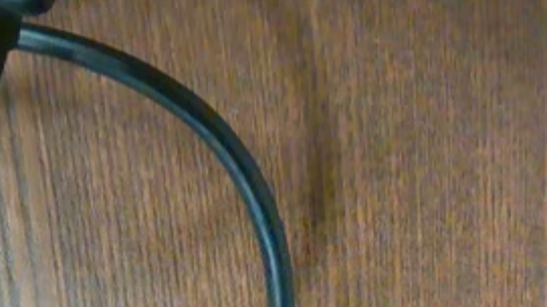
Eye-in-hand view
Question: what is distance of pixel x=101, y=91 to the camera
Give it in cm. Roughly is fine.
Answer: 15 centimeters

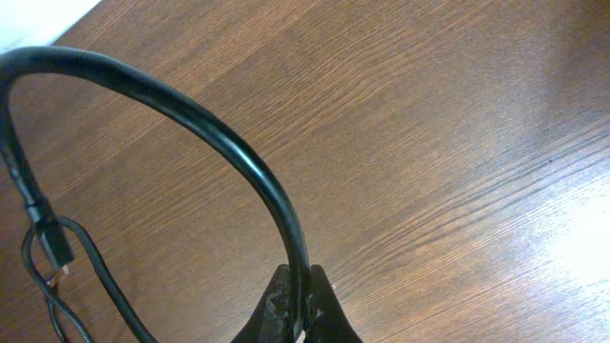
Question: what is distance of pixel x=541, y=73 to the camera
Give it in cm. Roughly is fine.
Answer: 29 centimeters

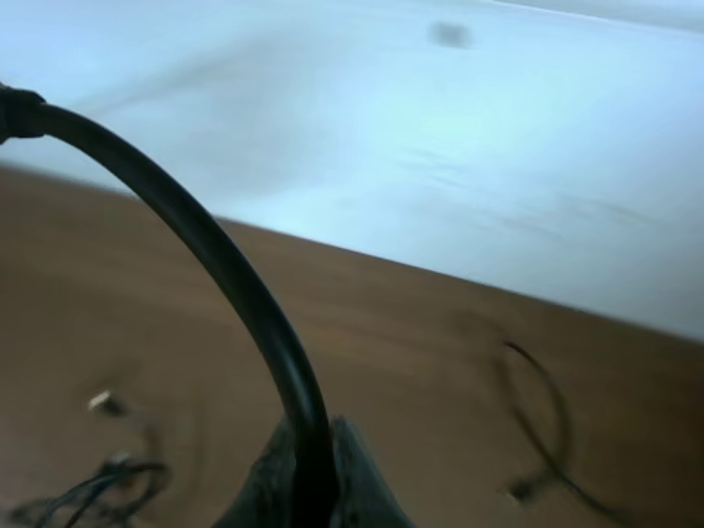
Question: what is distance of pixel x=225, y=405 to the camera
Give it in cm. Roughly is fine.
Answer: 54 centimeters

